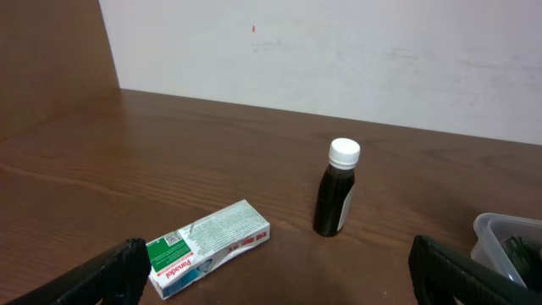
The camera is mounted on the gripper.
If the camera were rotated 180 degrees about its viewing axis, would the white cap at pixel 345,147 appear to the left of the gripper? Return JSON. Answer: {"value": "yes"}
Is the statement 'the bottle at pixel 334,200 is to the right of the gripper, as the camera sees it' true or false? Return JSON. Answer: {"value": "true"}
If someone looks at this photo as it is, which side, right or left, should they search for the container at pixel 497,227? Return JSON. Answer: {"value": "right"}
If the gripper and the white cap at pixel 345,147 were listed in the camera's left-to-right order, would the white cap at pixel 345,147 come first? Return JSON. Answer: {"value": "no"}
